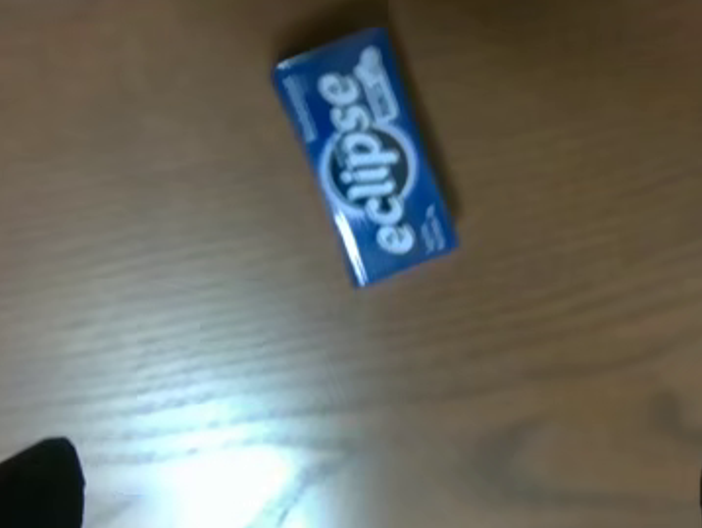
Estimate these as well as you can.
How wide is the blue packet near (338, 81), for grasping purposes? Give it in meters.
The blue packet near (338, 81): about 0.035 m.
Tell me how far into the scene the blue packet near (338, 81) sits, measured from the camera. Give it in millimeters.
I'd say 199 mm.
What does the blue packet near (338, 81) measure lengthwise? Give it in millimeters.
About 75 mm, I think.
